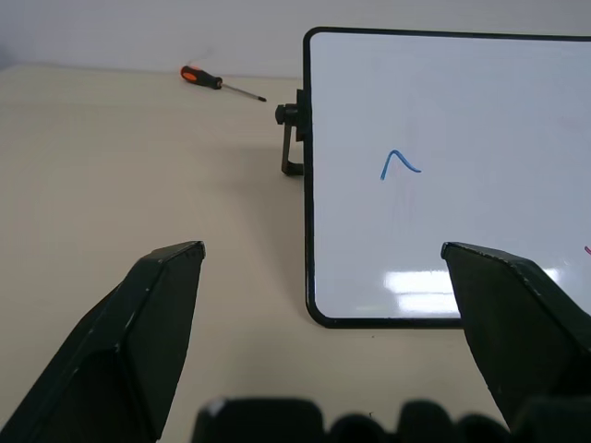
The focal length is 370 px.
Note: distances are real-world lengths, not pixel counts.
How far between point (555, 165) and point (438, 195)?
0.266 ft

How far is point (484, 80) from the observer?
0.798ft

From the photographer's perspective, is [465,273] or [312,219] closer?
[465,273]

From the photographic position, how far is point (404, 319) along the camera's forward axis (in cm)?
18.7

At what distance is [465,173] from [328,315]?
120 millimetres

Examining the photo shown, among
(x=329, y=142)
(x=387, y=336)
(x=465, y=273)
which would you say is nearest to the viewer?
(x=465, y=273)

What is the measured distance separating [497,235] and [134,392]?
20.3cm

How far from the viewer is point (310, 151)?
220 mm

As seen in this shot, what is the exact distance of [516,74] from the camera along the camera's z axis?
0.246m

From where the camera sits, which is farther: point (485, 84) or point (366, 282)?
point (485, 84)

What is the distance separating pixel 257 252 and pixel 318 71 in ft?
0.414

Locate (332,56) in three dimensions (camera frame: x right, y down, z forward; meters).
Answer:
(0.026, -0.113, 0.245)

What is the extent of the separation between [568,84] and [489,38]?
0.202ft

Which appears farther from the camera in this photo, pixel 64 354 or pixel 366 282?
pixel 366 282

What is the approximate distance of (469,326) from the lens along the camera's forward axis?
89 millimetres

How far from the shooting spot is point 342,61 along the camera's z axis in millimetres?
244

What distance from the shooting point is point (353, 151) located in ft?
0.724

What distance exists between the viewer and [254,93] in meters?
0.526

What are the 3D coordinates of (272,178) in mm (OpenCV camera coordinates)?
(-19, -40, 320)

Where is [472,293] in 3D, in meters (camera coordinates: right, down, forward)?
(0.044, 0.017, 0.088)

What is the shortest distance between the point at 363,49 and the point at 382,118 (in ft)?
0.186

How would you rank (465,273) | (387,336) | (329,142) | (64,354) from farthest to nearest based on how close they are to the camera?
(329,142), (387,336), (465,273), (64,354)

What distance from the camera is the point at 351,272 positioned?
7.71 inches
